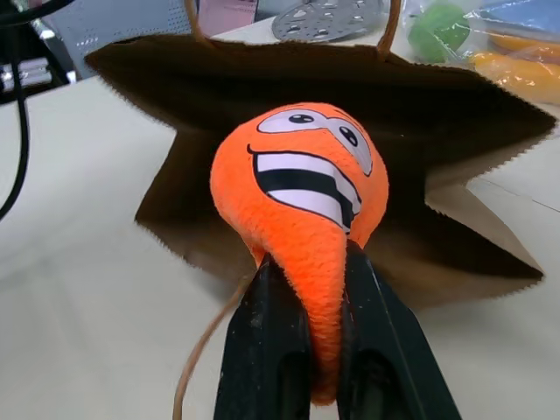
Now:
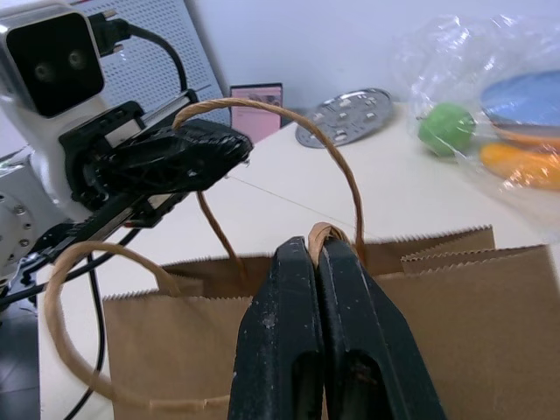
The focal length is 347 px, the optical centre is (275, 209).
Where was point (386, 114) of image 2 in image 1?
[374, 18]
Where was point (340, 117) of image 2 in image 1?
[324, 16]
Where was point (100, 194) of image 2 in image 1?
out of view
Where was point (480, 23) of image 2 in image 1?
out of view
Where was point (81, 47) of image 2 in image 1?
out of view
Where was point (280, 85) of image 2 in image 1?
out of view
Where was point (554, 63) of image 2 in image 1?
out of view
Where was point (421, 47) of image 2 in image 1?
out of view
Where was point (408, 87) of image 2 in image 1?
out of view
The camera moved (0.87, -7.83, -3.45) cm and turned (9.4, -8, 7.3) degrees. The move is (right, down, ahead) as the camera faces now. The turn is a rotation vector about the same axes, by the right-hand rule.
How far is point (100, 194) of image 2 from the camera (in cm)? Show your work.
Same point in image 1: out of view, so can't triangulate
Depth ~ 16.7 cm
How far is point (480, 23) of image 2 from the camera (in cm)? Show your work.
Same point in image 1: out of view, so can't triangulate
Depth ~ 51.1 cm
